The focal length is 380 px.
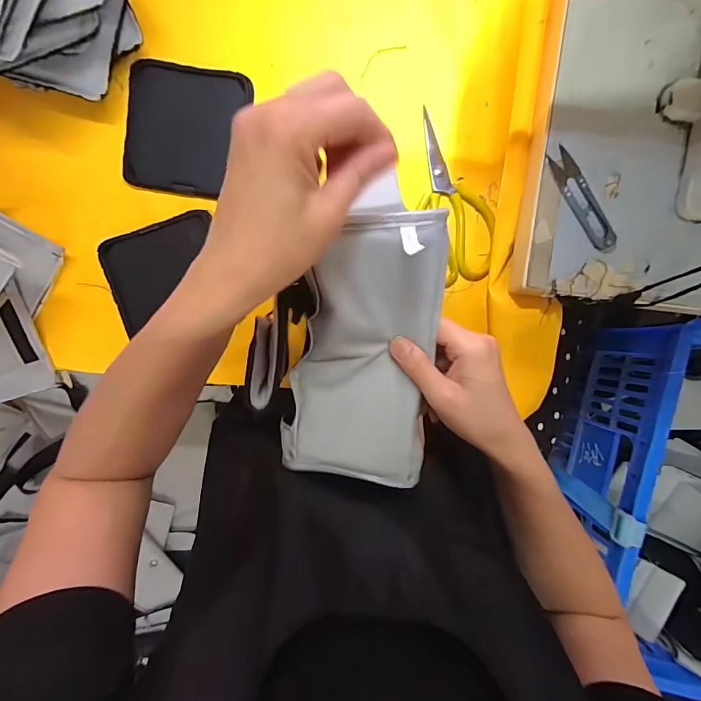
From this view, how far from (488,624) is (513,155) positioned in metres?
0.408

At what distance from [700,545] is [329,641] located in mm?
687

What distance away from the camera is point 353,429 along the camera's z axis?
0.322 metres

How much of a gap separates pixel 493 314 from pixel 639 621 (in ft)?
1.701

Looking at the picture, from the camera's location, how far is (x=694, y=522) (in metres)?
0.577

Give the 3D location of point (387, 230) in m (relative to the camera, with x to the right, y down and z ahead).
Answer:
(0.025, -0.080, 0.251)

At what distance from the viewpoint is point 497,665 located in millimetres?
203

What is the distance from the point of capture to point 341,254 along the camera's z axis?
0.254m

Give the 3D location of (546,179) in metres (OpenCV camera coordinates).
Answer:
(0.183, -0.160, 0.351)

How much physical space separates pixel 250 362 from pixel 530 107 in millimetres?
372

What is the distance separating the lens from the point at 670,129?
346 millimetres

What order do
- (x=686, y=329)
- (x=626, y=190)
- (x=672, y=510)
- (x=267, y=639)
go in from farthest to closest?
(x=672, y=510) > (x=686, y=329) > (x=626, y=190) > (x=267, y=639)

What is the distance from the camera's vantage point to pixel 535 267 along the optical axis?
358 millimetres

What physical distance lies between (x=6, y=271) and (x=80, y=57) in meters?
0.213

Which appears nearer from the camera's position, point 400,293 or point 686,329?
point 400,293

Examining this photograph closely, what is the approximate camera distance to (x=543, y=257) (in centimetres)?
35.7

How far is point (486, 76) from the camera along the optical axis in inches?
16.05

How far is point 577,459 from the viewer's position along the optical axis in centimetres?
61.6

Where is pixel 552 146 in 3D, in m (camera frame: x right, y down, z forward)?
(0.187, -0.189, 0.348)

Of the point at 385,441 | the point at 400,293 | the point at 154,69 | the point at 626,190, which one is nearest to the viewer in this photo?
the point at 400,293

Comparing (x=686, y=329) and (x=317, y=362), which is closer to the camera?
(x=317, y=362)

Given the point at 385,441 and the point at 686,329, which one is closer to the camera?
the point at 385,441

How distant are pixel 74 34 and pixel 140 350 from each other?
32.2 centimetres
